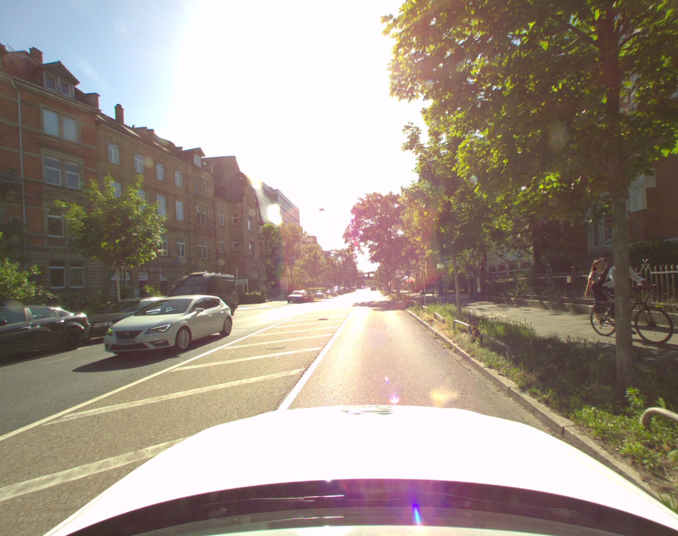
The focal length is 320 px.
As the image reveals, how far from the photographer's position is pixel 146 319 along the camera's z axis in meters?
8.60

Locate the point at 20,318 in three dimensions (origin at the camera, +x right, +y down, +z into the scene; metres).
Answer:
(-8.43, 1.34, 9.20)

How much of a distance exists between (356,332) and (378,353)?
318 cm

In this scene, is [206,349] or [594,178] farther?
[206,349]

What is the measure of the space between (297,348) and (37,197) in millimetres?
27479

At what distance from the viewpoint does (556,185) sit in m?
4.54

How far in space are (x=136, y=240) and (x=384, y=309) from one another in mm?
13159

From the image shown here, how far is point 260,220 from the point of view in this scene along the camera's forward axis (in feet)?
188

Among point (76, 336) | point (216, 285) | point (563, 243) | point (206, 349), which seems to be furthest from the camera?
point (216, 285)

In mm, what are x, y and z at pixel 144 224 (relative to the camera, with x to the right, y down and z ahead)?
(-10019, -2157, 17696)

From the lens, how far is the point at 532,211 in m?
4.92

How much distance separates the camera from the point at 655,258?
11.4 meters

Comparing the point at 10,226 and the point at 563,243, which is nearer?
the point at 563,243

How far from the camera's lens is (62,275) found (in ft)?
90.1

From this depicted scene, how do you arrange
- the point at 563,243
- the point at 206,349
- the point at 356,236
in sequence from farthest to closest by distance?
1. the point at 356,236
2. the point at 563,243
3. the point at 206,349

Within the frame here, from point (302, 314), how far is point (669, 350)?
14602 mm

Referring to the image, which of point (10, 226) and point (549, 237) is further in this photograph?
point (10, 226)

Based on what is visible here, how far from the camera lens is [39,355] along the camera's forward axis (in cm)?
907

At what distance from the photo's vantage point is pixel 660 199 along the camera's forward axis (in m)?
13.2

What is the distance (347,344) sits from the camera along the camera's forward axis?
26.5 feet

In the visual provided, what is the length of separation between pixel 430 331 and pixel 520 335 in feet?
11.6

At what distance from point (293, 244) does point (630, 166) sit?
6167 cm

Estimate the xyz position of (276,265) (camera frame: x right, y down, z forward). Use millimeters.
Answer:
(-12278, -398, 65980)
